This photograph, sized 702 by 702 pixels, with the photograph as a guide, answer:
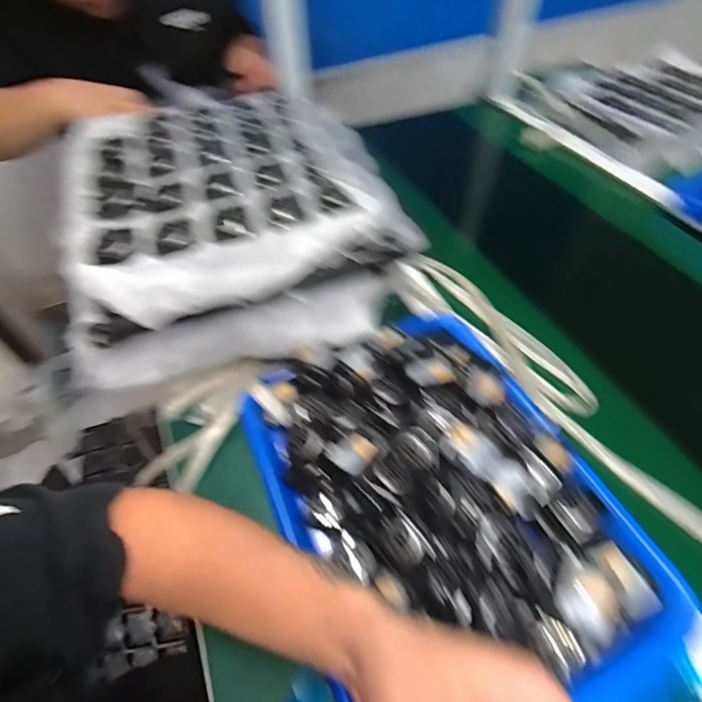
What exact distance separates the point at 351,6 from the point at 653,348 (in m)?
0.85

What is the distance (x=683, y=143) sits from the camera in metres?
0.69

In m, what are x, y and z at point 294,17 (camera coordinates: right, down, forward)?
(-0.090, -0.528, 0.675)

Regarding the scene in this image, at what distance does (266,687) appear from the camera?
0.29 m

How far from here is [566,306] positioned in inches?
37.35

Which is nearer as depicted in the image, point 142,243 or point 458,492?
point 458,492

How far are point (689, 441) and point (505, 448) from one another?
741 mm

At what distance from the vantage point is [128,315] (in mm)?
345

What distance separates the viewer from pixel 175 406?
43.7 cm

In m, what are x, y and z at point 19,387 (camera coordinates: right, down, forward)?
(-0.977, 0.109, 1.259)

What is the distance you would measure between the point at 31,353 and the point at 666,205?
5.185ft

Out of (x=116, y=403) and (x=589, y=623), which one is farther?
(x=116, y=403)

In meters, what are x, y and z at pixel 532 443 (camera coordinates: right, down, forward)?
(0.154, 0.078, 0.363)

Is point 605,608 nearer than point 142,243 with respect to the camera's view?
Yes

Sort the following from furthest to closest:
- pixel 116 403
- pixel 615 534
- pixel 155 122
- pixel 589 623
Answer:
pixel 116 403 > pixel 155 122 > pixel 615 534 > pixel 589 623

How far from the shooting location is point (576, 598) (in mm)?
293

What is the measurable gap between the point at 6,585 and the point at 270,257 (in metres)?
0.28

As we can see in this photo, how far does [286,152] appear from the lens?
437 millimetres

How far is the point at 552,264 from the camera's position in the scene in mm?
956

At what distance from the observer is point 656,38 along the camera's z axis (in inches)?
43.40

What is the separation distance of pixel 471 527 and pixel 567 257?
797 mm

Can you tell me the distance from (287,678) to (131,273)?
0.32m

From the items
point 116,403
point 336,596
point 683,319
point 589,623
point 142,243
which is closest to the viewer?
point 336,596
